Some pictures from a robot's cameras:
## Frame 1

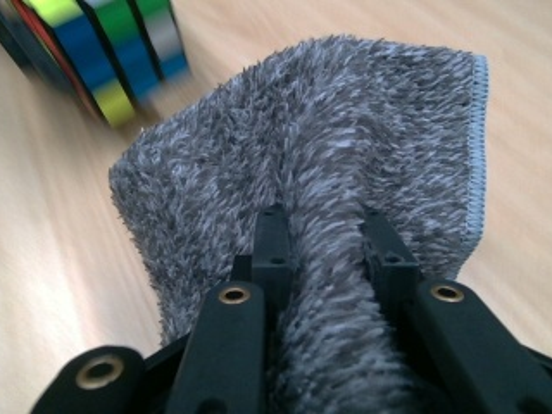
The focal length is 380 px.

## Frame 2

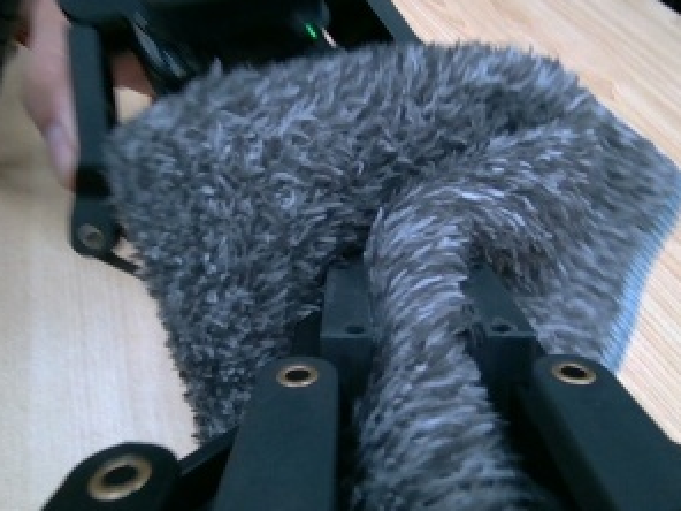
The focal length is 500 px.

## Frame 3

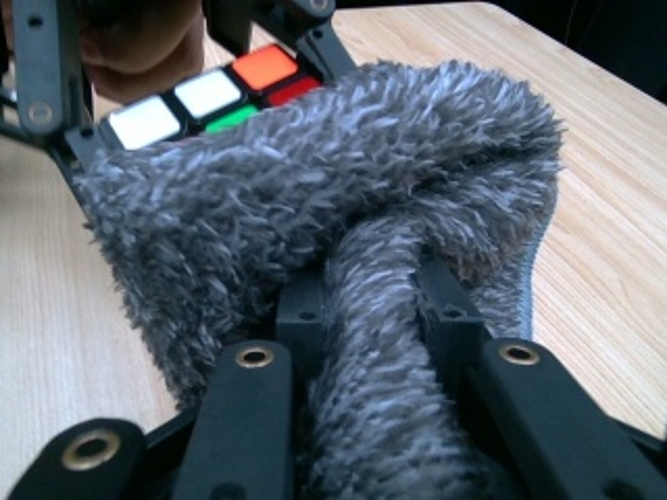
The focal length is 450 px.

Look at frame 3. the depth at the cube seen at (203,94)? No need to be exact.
Roughly 13 cm

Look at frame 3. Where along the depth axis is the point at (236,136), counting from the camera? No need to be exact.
Roughly 9 cm

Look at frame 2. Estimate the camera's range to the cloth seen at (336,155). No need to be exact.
Roughly 9 cm

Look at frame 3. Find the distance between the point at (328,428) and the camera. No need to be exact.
Roughly 7 cm

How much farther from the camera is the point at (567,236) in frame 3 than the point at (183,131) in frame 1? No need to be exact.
15 cm

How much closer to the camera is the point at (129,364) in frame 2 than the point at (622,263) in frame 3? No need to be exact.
9 cm

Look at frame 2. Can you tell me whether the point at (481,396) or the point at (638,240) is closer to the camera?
The point at (481,396)

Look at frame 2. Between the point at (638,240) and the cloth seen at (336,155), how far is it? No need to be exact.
Roughly 7 cm

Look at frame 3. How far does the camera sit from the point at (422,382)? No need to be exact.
Roughly 7 cm

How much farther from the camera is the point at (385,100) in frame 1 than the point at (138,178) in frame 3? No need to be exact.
5 cm

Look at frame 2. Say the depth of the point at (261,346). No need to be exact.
Roughly 9 cm

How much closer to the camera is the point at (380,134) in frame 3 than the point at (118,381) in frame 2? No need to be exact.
11 cm

